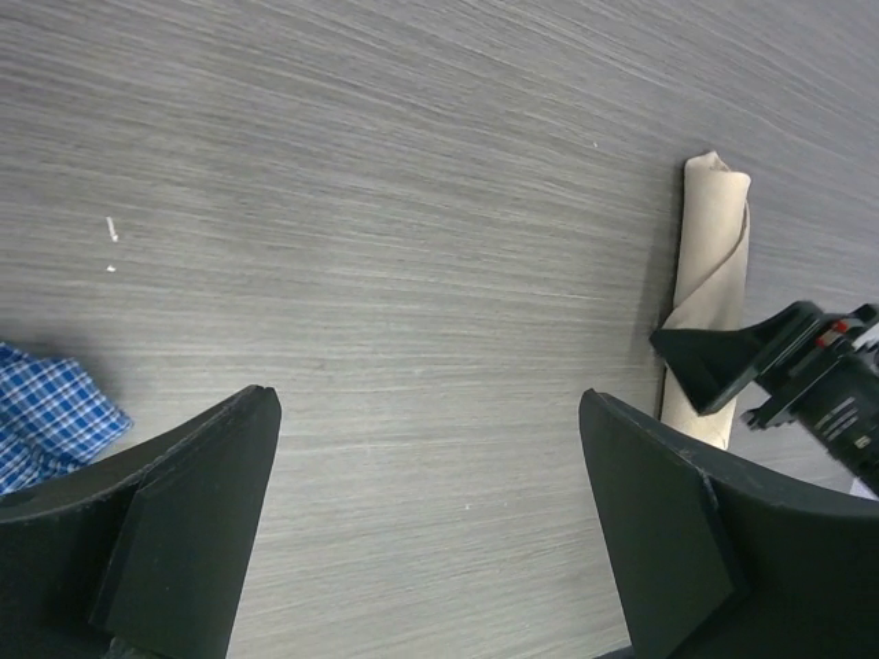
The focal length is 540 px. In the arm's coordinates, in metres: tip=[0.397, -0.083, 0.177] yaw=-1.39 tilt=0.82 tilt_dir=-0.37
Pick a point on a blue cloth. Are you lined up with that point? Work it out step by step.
Blue cloth: pixel (59, 422)
Where the gripper would land if lowered vertically: (282, 313)
Gap right in the image ≈ -0.101 m
Gap up in the image ≈ -0.033 m
Image right, in the arm's axes = (cos(yaw), sin(yaw)) = (cos(-1.39), sin(-1.39)) = (0.180, -0.984)
Image up, in the arm's axes = (-sin(yaw), cos(yaw)) = (0.984, 0.180)
Move = gap right × image right + gap up × image up = -0.101 × (0.180, -0.984) + (-0.033) × (0.984, 0.180) = (-0.051, 0.093) m
Target = tip + move = (0.397, -0.083) + (-0.051, 0.093) = (0.346, 0.010) m
Distance to move = √((-0.051)² + 0.093²) = 0.106 m
Lined up (within 0.02 m)? 0.106 ≥ 0.02, so no
